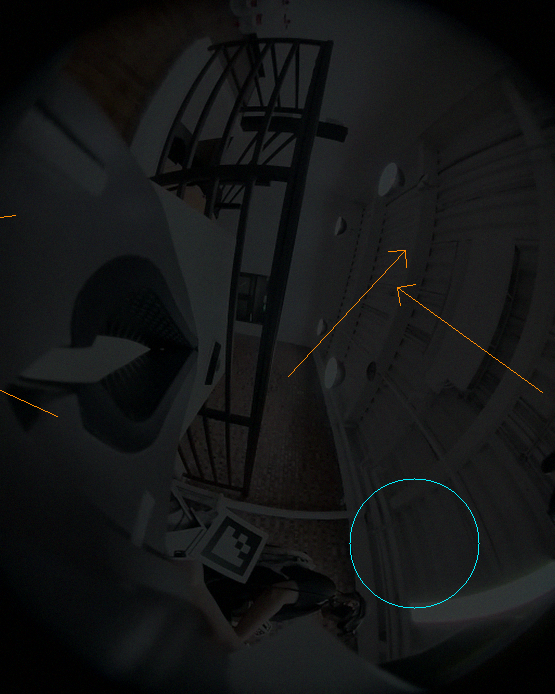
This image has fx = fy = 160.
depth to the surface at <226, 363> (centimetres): 89
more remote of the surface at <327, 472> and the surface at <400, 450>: surface at <327, 472>
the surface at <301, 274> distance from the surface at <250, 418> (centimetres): 513
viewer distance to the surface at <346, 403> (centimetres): 386
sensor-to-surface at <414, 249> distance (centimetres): 180
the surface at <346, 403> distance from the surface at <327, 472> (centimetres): 200
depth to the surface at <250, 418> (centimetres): 104
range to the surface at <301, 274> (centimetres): 518
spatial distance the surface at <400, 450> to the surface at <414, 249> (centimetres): 294
